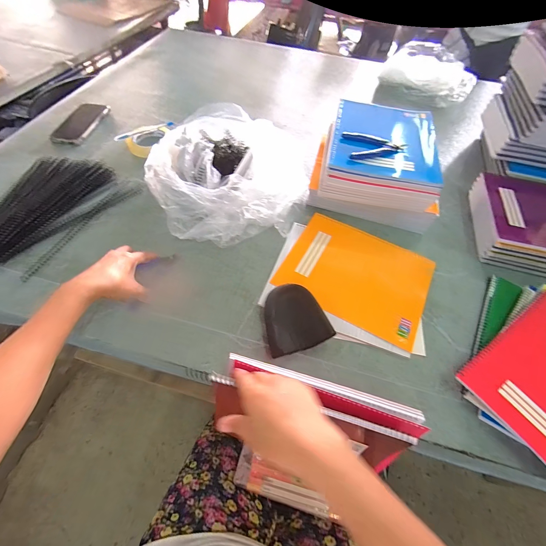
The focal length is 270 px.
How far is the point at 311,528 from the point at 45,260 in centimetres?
62.6

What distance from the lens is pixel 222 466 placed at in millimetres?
450

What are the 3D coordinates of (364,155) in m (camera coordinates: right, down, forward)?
(0.169, -0.219, 0.504)

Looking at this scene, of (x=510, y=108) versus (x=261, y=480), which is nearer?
(x=261, y=480)

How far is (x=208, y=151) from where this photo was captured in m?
0.550

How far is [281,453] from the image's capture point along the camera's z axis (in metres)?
0.233

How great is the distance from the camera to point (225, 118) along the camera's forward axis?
2.091 feet

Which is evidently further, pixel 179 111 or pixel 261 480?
pixel 179 111

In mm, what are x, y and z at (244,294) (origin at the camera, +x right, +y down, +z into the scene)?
(-50, 37, 468)

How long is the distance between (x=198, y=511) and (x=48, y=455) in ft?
3.227

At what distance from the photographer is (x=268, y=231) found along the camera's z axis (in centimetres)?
54.0

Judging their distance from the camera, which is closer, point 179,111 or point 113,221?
point 113,221

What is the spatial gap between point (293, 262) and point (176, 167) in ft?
1.033

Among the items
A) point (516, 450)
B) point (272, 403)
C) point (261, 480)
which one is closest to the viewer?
point (272, 403)

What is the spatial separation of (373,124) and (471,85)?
2.095 ft

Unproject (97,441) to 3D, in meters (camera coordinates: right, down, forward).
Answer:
(-0.658, 0.634, 1.021)

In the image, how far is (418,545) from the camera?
0.736ft

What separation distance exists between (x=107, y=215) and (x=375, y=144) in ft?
1.807

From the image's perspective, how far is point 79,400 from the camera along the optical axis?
3.386ft

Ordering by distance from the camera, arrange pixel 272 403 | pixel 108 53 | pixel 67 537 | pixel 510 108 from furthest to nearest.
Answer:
1. pixel 108 53
2. pixel 67 537
3. pixel 510 108
4. pixel 272 403

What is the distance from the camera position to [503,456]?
35.5cm

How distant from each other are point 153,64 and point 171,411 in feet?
4.372

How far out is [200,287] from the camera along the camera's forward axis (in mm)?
469
